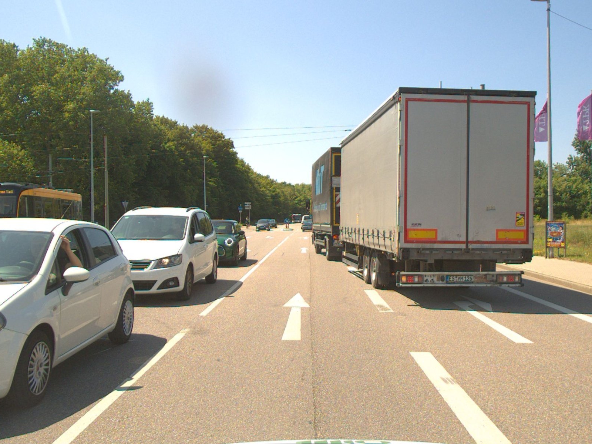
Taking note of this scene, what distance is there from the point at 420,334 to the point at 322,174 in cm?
1456

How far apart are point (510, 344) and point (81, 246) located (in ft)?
17.2

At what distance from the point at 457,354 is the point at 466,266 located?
5.11 meters

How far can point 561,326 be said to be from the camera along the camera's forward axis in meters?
8.84

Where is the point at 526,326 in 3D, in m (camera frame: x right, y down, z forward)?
(3.40, 1.48, 8.73)

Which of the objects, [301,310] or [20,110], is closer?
[301,310]

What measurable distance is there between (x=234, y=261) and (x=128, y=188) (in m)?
63.8

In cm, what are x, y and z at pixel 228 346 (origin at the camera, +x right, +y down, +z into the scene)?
(-81, 143, 723)

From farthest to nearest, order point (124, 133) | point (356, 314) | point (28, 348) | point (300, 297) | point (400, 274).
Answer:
point (124, 133), point (400, 274), point (300, 297), point (356, 314), point (28, 348)

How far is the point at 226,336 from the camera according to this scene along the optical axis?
789 centimetres

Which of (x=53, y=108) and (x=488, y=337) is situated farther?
(x=53, y=108)

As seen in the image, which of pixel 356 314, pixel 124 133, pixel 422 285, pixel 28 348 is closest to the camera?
pixel 28 348

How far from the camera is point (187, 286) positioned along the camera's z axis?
36.7 ft

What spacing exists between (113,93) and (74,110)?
5.78m

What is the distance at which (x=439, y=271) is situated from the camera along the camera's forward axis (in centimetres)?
1226

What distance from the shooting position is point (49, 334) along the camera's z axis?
511 cm

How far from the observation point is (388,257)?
12.7 meters

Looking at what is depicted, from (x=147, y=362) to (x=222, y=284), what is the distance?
7541 millimetres

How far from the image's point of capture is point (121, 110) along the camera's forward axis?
74.3m

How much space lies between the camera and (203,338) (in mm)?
7785

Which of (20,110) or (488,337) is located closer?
(488,337)

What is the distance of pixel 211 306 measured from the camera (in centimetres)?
1051

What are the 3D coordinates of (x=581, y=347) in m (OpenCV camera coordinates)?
(3.54, 1.49, 7.33)
